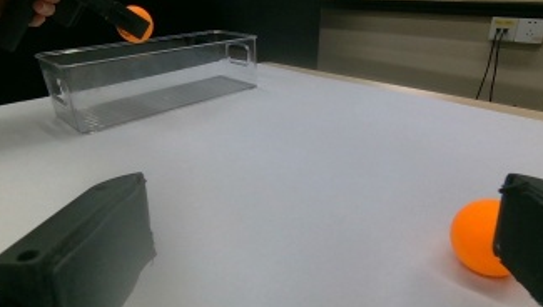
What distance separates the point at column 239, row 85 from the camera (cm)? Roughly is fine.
About 52 cm

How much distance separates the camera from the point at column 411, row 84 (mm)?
About 1621 mm

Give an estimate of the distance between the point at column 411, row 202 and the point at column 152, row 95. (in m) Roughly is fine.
About 0.31 m

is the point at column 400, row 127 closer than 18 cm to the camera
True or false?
False

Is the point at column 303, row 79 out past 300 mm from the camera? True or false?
True

